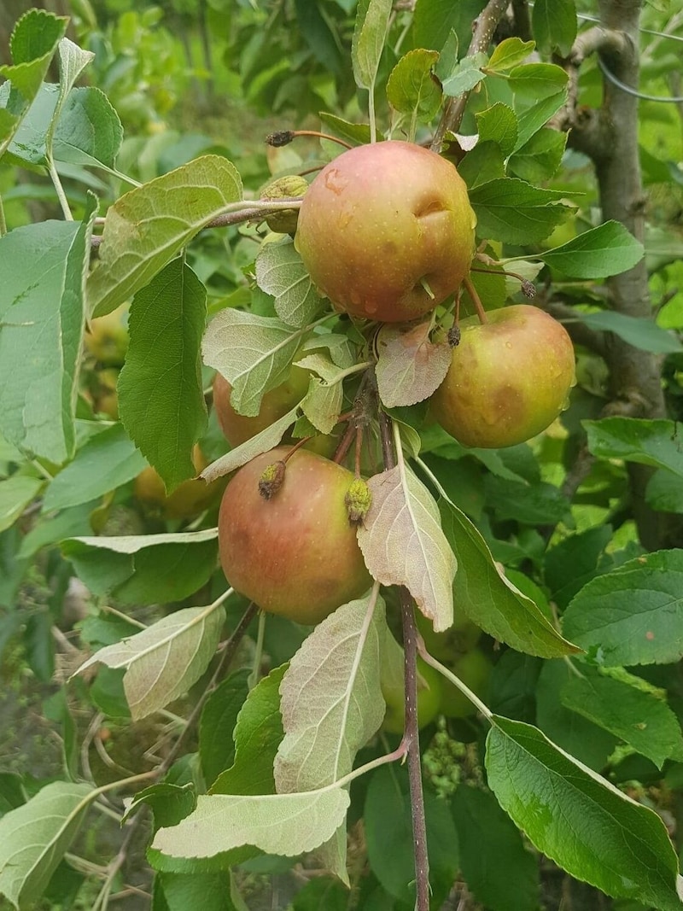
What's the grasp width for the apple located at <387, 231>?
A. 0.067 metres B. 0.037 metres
A
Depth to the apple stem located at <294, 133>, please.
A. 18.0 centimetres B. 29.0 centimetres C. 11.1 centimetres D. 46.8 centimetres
D
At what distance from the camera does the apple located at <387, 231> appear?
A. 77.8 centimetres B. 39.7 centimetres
B
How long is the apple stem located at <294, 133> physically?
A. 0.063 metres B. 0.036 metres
B
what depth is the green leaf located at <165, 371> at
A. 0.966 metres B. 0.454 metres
B
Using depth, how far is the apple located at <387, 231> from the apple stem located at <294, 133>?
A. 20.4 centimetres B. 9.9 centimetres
B
